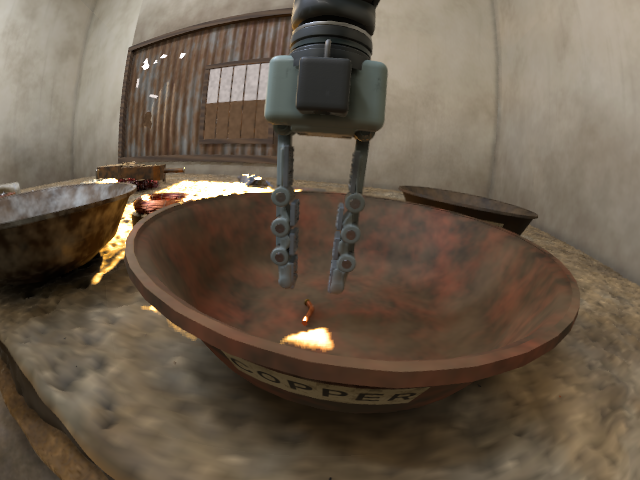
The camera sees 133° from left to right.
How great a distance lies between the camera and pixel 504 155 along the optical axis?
1219 mm

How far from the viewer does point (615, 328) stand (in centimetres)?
19.9

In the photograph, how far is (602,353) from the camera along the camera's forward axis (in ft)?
0.54

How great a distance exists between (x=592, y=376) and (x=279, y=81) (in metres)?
0.36

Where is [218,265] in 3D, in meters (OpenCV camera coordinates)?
(-0.103, 0.026, 0.267)

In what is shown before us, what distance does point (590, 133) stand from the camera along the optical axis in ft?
1.73

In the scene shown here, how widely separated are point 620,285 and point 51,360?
2.912 ft

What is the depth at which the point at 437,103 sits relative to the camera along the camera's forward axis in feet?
4.44

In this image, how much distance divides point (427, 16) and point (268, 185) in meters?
1.42

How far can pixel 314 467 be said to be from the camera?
0.353 ft

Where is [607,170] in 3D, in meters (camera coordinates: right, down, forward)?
(0.838, -0.203, 0.468)

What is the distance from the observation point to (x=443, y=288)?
28.4 cm

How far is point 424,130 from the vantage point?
1.42 metres

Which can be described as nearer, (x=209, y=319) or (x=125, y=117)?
(x=209, y=319)

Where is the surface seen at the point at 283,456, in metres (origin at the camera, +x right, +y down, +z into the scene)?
(-0.019, 0.114, 0.113)

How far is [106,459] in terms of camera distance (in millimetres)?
82

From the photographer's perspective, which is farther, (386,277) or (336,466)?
(386,277)

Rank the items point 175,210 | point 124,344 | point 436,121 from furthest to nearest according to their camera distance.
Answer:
1. point 436,121
2. point 175,210
3. point 124,344

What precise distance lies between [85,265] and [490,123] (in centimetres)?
183.4

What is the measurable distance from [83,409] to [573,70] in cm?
134.6

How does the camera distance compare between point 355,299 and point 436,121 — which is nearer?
point 355,299

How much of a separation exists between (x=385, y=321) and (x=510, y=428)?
14.6 centimetres

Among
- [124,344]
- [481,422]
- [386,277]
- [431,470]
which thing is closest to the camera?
[431,470]
